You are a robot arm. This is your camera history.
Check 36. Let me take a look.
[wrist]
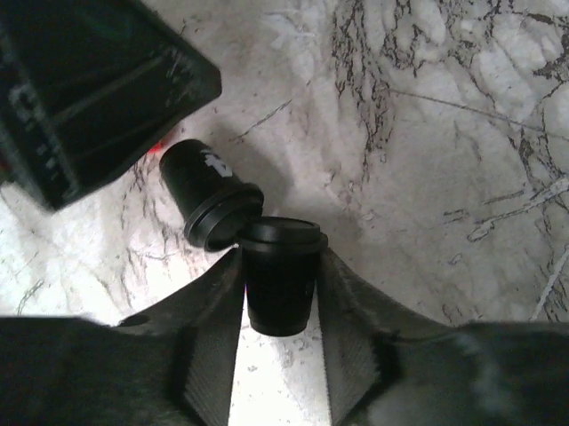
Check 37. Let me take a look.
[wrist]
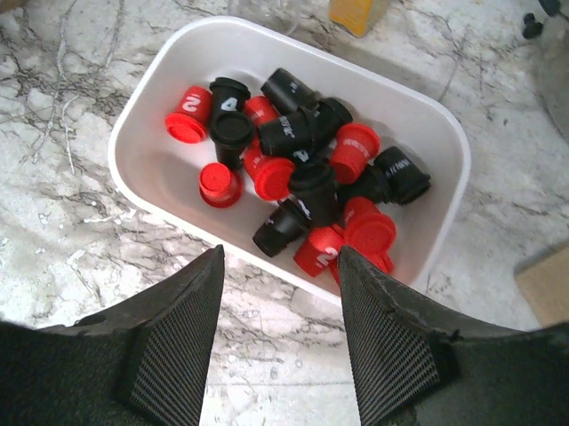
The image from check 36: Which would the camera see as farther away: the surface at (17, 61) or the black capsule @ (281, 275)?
The black capsule @ (281, 275) is more distant.

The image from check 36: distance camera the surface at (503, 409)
Looks like 0.030 m.

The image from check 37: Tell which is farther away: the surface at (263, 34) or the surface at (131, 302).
Farther: the surface at (263, 34)

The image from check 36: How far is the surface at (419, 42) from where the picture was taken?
I'd say 0.148 m.

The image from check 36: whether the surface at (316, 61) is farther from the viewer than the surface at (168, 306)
yep

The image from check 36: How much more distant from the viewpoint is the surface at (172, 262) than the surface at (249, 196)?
0.031 m farther.

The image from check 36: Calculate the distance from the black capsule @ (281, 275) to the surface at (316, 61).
Best guess: 0.098 m.

